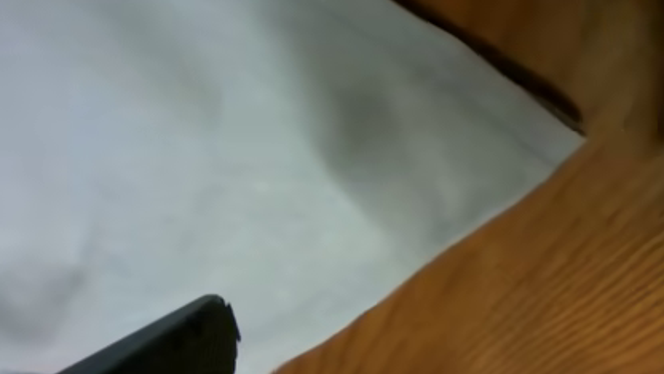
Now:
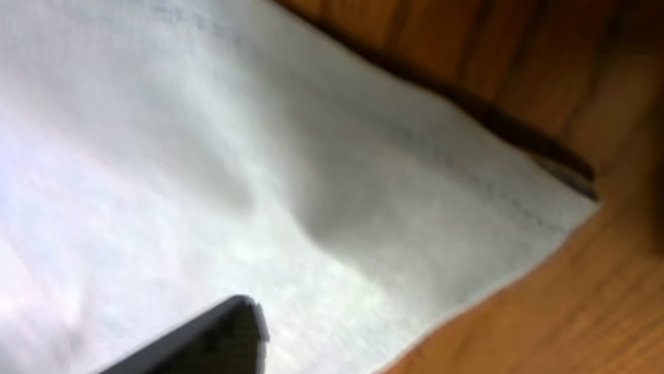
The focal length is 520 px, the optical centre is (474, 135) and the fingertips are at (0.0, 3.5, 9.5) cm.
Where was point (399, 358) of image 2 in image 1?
[390, 297]
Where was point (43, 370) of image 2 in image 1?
[40, 309]
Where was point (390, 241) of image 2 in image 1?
[394, 176]
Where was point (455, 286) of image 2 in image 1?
[451, 221]
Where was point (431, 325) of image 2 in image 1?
[424, 261]
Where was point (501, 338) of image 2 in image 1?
[485, 276]
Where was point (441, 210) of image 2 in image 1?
[445, 145]
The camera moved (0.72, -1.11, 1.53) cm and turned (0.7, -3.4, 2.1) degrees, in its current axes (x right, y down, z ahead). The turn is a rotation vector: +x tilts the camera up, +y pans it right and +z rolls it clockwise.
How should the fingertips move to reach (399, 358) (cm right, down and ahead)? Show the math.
Match in image 1: (390, 297)
Lens distortion: small
With the camera's turn undone = (390, 297) rotated by (-0.7, 3.4, -2.1) degrees = (427, 305)
Disparity in y = 305 - 358 = -53 px
Pixels from centre = 305 - 135 = 170 px
Depth = (focal length × move down - pixels from centre × move ahead) / disparity = (520 × (-1.11) - 170 × 1.53) / (-53) = (-577.2 - 260.1) / (-53) = -837.3 / (-53) = 15.8 cm
Right of the camera = (x - centre x) × depth / focal length = (399 - 474) × 15.8 / 520 = -2.3 cm
Down from the camera = (y - centre y) × depth / focal length = (358 - 135) × 15.8 / 520 = 6.8 cm
Offset = (right, down, depth) - fingertips = (-2.3, 6.8, 15.8) - (0.0, 3.5, 9.5) = (-2.3, 3.3, 6.3) cm
If I closed now, would that point be between the fingertips? no
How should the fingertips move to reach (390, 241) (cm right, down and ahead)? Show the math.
Match in image 1: (394, 176)
Lens distortion: small
With the camera's turn undone = (394, 176) rotated by (-0.7, 3.4, -2.1) degrees = (427, 184)
Disparity in y = 184 - 241 = -57 px
Pixels from centre = 184 - 135 = 49 px
Depth = (focal length × move down - pixels from centre × move ahead) / disparity = (520 × (-1.11) - 49 × 1.53) / (-57) = (-577.2 - 74.97) / (-57) = -652.17 / (-57) = 11.4 cm
Right of the camera = (x - centre x) × depth / focal length = (390 - 474) × 11.4 / 520 = -1.8 cm
Down from the camera = (y - centre y) × depth / focal length = (241 - 135) × 11.4 / 520 = 2.3 cm
Offset = (right, down, depth) - fingertips = (-1.8, 2.3, 11.4) - (0.0, 3.5, 9.5) = (-1.8, -1.2, 1.9) cm
If I closed now, would that point be between the fingertips? no
